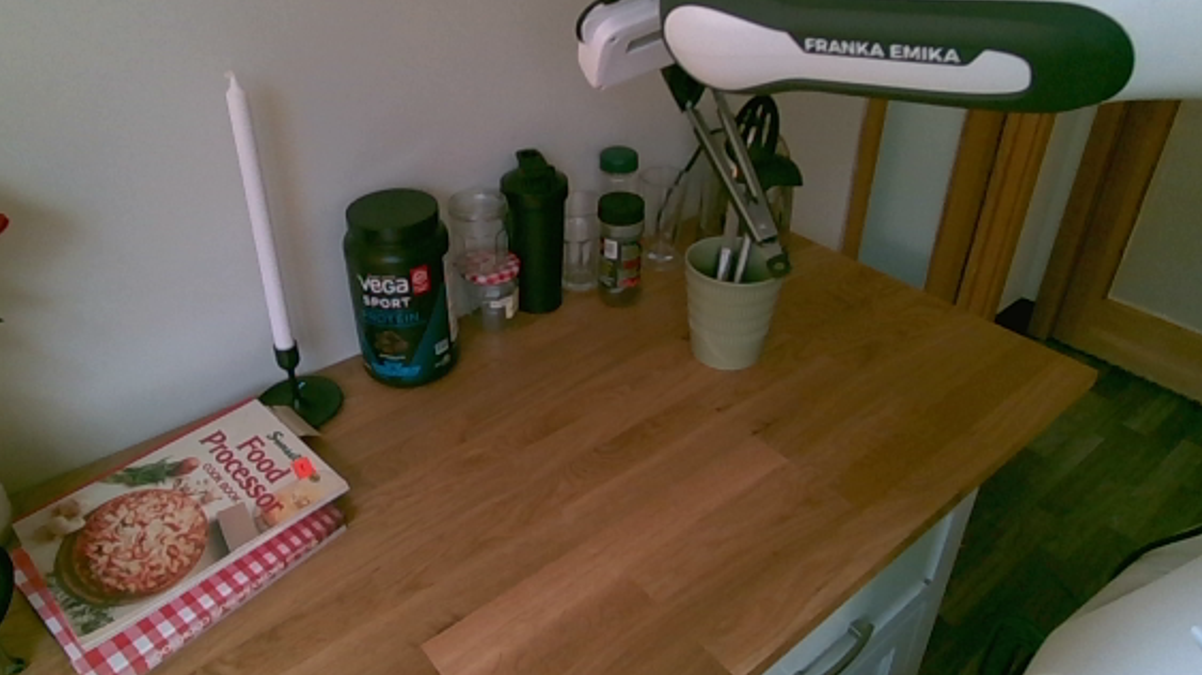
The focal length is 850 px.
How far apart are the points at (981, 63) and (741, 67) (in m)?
0.133
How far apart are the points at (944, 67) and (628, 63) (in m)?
0.314
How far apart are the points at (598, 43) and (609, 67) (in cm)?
3.2
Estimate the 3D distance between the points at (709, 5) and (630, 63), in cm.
21.7
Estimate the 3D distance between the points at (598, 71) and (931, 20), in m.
0.320
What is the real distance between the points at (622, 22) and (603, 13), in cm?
1.6
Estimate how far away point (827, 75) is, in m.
0.473
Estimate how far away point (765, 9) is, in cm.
46.8
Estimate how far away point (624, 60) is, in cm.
69.5
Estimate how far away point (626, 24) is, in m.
0.657
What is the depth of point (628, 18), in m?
0.655
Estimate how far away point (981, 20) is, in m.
0.396
